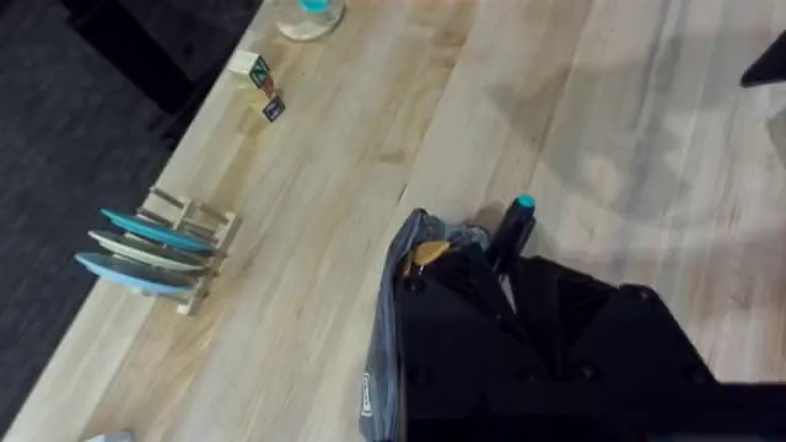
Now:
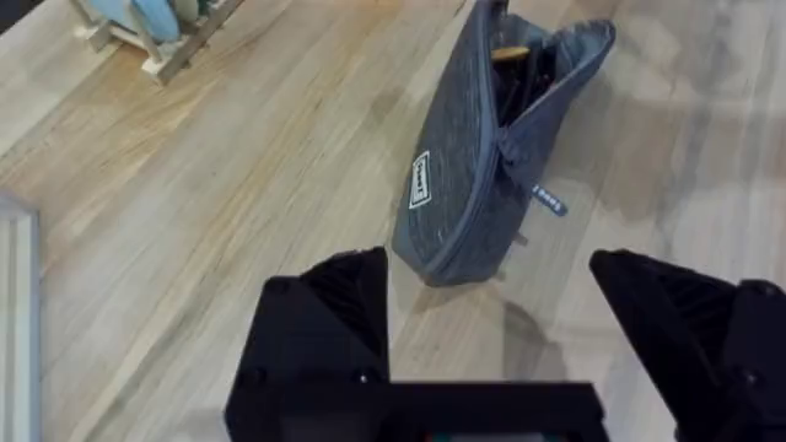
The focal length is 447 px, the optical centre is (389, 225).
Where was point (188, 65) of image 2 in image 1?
[208, 294]
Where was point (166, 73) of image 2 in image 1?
[193, 308]
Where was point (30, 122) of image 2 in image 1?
[117, 362]
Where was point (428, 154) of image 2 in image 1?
[368, 375]
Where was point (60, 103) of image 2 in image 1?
[132, 343]
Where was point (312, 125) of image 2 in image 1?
[297, 331]
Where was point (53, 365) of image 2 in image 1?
out of view
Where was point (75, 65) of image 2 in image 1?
[136, 310]
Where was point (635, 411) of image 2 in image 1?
out of view
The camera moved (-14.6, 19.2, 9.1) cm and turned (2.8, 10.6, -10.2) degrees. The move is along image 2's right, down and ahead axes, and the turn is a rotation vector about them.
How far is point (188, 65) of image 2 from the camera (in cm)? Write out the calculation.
In image 1: (208, 294)
Lens distortion: small
With the camera's turn undone = (208, 294) rotated by (-2.8, -10.6, 10.2) degrees = (88, 280)
Parallax in y = 280 − 65 = 215 px
Pixels from centre = 280 − 225 = 55 px
Depth = (focal length × move down − pixels from centre × move ahead) ÷ parallax = (447 × 19.2 − 55 × 9.1) ÷ 215 = (8582.4 − 500.5) ÷ 215 = 8081.9 ÷ 215 = 37.6 cm
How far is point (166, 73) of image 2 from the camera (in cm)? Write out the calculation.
In image 1: (193, 308)
Lens distortion: small
With the camera's turn undone = (193, 308) rotated by (-2.8, -10.6, 10.2) degrees = (66, 293)
Parallax in y = 293 − 73 = 220 px
Pixels from centre = 293 − 225 = 68 px
Depth = (focal length × move down − pixels from centre × move ahead) ÷ parallax = (447 × 19.2 − 68 × 9.1) ÷ 220 = (8582.4 − 618.8) ÷ 220 = 7963.6 ÷ 220 = 36.2 cm
